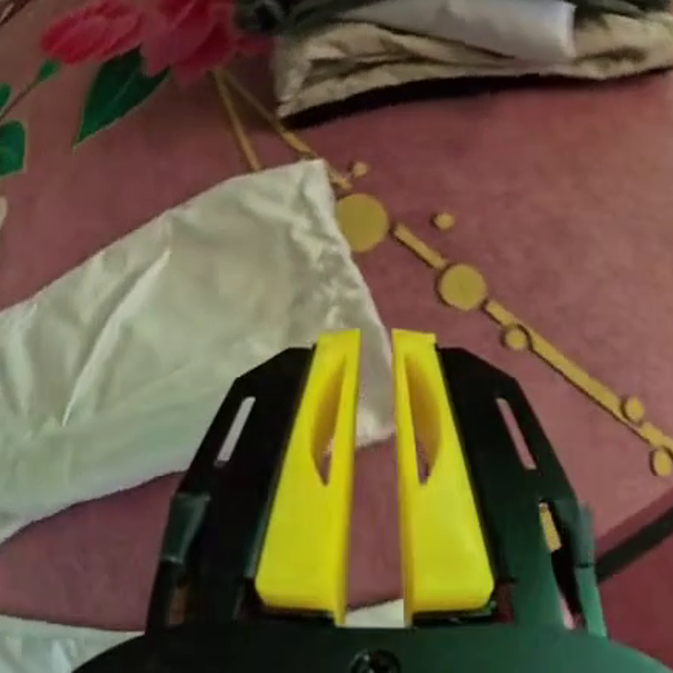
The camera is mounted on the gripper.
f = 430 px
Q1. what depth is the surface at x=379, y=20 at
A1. Approximately 31.1 centimetres.

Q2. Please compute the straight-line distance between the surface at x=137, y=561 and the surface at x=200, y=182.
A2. Approximately 35.5 centimetres.

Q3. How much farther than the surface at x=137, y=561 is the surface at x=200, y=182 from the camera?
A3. Approximately 11.4 centimetres.

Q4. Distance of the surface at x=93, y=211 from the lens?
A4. Approximately 44.4 centimetres.

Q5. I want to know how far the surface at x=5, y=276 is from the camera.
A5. Approximately 45.2 centimetres.

